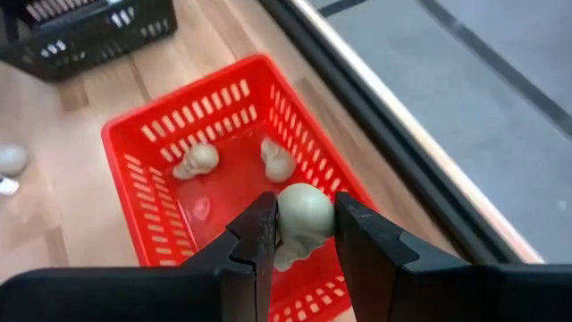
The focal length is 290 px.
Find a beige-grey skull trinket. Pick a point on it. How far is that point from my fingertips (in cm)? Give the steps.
Where the fingertips would meet: at (312, 208), depth ≈ 10.9 cm
Beige-grey skull trinket: at (304, 215), depth ≈ 9.6 cm
Forward = object depth - fingertip depth = 9.6 - 10.9 = -1.3 cm
Right of the fingertips ≈ -0.4 cm
Down from the fingertips ≈ 0.0 cm
Straight-line distance = √(forward² + right² + down²) = √((-1.3)² + (-0.4)² + 0.0²) = 1.4 cm
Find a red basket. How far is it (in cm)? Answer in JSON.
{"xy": [142, 147], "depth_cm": 19.2}
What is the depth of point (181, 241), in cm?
18.3
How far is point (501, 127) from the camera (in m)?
1.138
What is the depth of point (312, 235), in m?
0.099
